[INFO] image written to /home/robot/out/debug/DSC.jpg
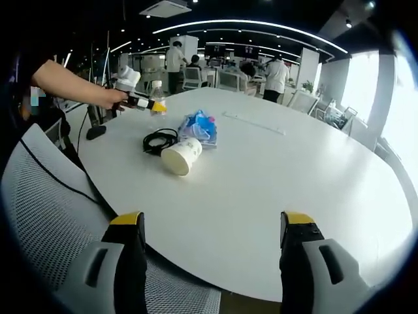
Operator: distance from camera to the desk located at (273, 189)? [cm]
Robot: 29.2 centimeters
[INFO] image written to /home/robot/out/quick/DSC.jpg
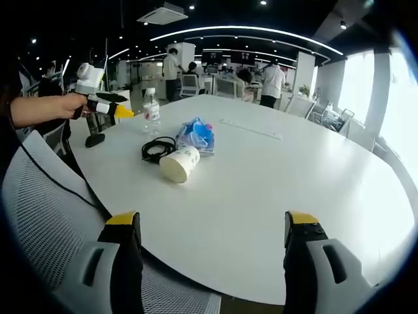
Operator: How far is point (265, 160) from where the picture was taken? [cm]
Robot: 40.7 centimeters
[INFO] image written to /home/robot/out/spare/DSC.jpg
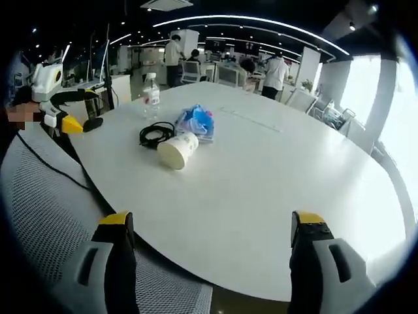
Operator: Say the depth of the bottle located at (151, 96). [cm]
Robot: 42.3 centimeters
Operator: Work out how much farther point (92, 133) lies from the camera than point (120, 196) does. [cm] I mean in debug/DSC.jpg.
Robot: 16.3 centimeters
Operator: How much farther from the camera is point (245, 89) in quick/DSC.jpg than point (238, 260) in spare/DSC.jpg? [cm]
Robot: 202.0 centimeters
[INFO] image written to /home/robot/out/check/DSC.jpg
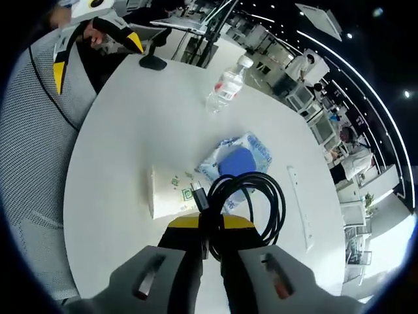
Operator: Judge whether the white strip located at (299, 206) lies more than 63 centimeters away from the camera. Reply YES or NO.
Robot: NO
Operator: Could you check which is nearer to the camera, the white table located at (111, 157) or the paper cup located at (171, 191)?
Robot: The paper cup
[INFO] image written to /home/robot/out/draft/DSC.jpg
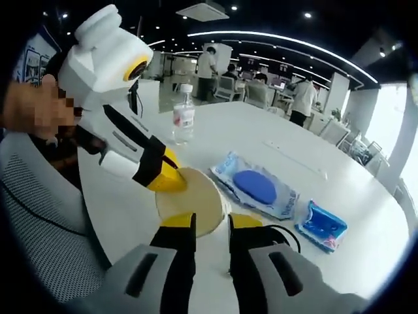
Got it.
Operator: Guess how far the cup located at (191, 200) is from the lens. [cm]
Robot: 13.3 centimeters
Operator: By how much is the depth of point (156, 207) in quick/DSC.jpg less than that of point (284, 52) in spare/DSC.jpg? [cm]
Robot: 359.3 centimeters
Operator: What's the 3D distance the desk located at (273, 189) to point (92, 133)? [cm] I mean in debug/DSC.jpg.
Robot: 65.5 centimeters
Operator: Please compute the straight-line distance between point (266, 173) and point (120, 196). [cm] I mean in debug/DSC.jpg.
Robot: 35.1 centimeters
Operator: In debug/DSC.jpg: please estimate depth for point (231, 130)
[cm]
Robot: 50.5 centimeters
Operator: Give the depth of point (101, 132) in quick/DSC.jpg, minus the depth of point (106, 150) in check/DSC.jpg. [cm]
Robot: 31.3 centimeters
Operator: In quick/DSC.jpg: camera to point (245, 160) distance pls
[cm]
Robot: 40.3 centimeters
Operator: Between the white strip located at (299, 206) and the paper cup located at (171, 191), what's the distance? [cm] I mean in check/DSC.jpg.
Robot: 38.7 centimeters
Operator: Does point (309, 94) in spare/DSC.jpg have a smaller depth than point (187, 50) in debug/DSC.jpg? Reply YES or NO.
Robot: YES
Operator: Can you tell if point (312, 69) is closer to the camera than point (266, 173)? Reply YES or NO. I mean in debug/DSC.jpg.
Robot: NO
